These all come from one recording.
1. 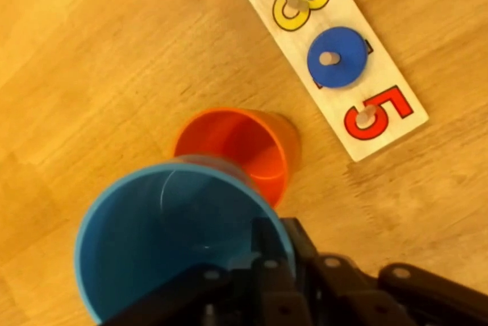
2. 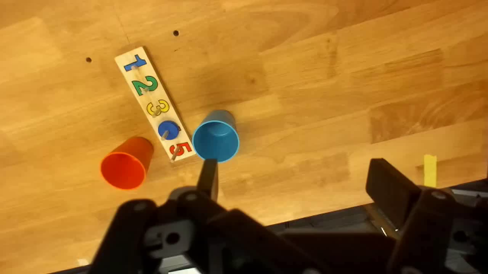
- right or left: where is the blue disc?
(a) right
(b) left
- (b)
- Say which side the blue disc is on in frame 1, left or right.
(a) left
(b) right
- (b)
